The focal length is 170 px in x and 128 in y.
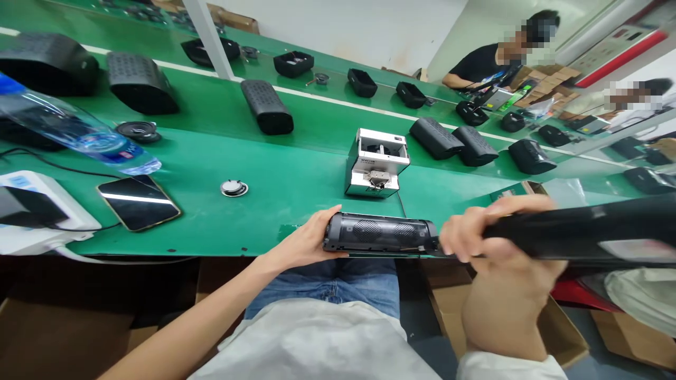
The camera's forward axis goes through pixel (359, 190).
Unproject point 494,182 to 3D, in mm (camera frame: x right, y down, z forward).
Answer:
(589, -44, 726)

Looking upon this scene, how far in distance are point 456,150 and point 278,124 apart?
2.100 feet

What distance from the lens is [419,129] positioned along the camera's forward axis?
688mm

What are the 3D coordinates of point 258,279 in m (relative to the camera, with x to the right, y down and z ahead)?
(-0.167, 0.195, 0.271)

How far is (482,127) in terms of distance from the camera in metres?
1.39

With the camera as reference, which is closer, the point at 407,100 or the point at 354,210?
the point at 354,210

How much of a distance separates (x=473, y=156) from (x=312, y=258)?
0.75 metres

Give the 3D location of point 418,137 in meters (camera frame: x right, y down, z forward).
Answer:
(0.248, -0.293, 0.705)

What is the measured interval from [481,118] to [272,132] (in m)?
1.15

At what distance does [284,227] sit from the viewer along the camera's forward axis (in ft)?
1.21

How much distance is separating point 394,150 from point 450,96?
1.50 metres

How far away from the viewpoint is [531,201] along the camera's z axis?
0.12 metres

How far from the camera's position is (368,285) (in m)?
0.46

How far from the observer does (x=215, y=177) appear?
0.40 meters

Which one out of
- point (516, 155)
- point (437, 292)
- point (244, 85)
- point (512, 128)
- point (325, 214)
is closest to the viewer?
point (325, 214)

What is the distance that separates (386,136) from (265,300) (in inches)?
23.37

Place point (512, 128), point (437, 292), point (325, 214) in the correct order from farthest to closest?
point (512, 128), point (437, 292), point (325, 214)

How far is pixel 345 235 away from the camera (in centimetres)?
30.1

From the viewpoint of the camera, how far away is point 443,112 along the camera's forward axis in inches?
41.79

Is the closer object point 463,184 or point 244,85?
point 244,85

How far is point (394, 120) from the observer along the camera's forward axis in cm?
91.9

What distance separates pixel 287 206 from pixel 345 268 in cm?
31.6

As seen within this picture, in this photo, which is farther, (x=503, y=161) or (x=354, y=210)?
(x=503, y=161)
